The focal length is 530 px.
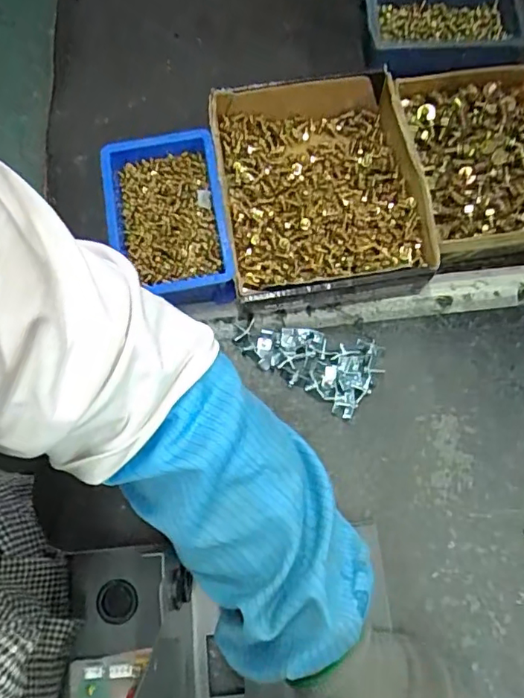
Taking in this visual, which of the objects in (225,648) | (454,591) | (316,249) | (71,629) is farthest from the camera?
(316,249)

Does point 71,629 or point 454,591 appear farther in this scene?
point 454,591

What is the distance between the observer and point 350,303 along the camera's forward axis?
46.4cm

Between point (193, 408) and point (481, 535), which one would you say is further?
point (481, 535)

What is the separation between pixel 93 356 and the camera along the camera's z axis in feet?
0.77

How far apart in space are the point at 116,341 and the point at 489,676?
0.37 meters

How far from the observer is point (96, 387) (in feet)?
0.80

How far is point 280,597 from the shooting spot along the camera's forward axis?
300 millimetres

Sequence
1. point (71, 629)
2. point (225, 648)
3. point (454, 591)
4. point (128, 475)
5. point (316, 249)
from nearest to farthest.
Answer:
1. point (128, 475)
2. point (225, 648)
3. point (71, 629)
4. point (454, 591)
5. point (316, 249)

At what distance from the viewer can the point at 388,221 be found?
46.8cm

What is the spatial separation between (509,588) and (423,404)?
0.503ft

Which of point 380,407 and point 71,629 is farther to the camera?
point 380,407

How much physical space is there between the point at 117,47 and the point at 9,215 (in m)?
0.55

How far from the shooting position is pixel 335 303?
46.2 cm

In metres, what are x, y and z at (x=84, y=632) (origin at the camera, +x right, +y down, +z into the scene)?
(-0.128, 0.204, 0.380)

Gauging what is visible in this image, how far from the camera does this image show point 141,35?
604 mm

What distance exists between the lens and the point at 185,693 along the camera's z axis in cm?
37.3

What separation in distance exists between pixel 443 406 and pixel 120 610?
299mm

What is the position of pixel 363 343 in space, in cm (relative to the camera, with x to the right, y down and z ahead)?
(8.8, -0.5, 45.5)

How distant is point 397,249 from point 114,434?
0.30 meters

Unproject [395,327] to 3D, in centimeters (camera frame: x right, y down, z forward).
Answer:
(11.7, -1.9, 46.3)

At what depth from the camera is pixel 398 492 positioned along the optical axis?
1.388ft

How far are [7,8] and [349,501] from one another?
0.63 meters
